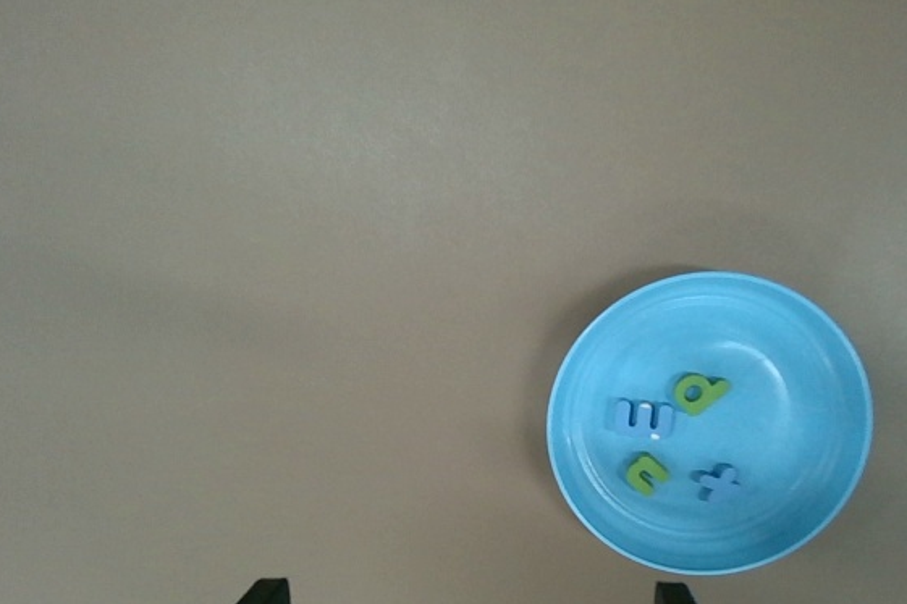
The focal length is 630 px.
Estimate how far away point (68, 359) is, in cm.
45.8
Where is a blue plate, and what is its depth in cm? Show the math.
Pixel: (712, 402)
Opposite edges: (548, 423), (872, 423)
Size in the image = 872 - 548 = 324 px
Physical size ≈ 19.9 cm
Depth = focal length × physical size / size in the image = 630 × 19.9 / 324 = 38.7 cm
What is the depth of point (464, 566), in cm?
46.4
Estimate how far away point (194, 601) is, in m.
0.49
